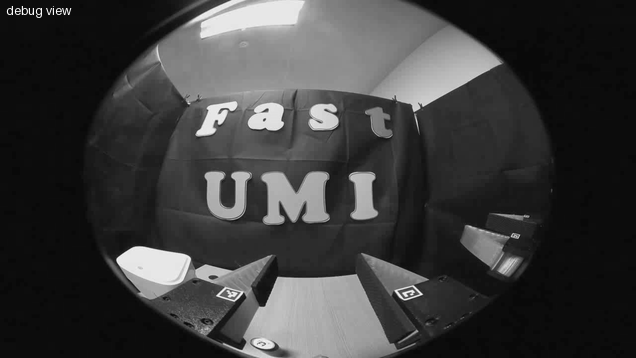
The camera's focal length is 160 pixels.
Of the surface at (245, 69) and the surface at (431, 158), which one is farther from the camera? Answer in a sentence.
Checking the surface at (431, 158) against the surface at (245, 69), the farther from the camera turns out to be the surface at (245, 69).
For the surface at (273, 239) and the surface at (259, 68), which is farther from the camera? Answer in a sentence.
Of the surface at (273, 239) and the surface at (259, 68), the more distant from the viewpoint is the surface at (259, 68).
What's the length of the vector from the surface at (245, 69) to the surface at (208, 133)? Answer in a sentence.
The distance separating the surface at (245, 69) and the surface at (208, 133) is roughly 58.2 inches.
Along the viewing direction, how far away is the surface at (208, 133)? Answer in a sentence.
Along the camera's viewing axis, the surface at (208, 133) is 31.4 inches out.
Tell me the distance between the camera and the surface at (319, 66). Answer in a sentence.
The camera is separated from the surface at (319, 66) by 59.3 inches.
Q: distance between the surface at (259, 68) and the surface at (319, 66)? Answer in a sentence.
The segment joining the surface at (259, 68) and the surface at (319, 66) has a length of 31.4 inches.
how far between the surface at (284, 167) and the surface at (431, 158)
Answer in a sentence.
The segment joining the surface at (284, 167) and the surface at (431, 158) has a length of 32.5 inches.
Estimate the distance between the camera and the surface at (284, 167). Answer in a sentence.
Seen from the camera, the surface at (284, 167) lies at a depth of 31.4 inches.
